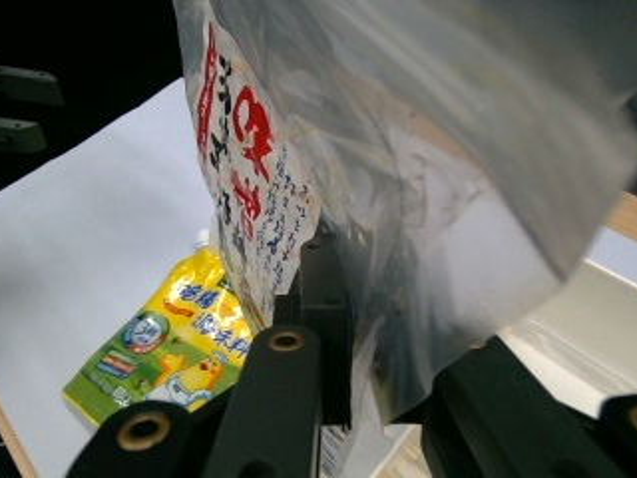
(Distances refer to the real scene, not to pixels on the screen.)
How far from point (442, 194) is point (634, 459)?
0.132 ft

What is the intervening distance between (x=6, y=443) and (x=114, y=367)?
0.118 metres

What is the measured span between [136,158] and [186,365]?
305 millimetres

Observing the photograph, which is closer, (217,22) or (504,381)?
(504,381)

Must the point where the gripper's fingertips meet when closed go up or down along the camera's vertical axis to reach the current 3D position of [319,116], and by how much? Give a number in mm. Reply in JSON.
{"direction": "up", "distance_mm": 32}

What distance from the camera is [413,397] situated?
73 mm

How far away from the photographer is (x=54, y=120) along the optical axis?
718mm

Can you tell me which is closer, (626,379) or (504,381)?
(504,381)

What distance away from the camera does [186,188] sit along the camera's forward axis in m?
0.510

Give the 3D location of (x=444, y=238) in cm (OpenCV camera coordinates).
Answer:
(1.9, 0.0, 6.6)

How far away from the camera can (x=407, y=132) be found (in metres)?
0.071

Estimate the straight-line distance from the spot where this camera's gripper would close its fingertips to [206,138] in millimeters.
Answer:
87

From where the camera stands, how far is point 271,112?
10.4 cm

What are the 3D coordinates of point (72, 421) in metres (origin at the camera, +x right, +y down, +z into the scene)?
(-0.211, 0.156, 0.366)

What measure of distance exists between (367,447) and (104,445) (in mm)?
318

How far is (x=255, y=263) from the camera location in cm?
14.0

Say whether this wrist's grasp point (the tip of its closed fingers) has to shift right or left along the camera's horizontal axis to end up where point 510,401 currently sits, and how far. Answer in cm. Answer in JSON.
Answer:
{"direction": "right", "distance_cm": 1.9}

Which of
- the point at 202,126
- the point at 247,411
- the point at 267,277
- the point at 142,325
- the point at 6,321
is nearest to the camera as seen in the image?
the point at 247,411

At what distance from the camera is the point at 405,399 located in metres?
0.074

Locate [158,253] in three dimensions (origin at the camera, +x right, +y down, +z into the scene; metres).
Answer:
(-0.171, 0.016, 0.459)

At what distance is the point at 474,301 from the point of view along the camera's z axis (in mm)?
64

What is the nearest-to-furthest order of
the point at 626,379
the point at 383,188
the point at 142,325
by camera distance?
the point at 383,188 < the point at 626,379 < the point at 142,325

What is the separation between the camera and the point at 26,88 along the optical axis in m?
0.327

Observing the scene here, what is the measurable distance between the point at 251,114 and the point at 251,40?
0.019 metres

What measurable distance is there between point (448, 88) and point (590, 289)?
0.310 metres

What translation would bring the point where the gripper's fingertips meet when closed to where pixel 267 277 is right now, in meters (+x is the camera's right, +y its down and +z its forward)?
(-0.022, 0.005, 0.018)
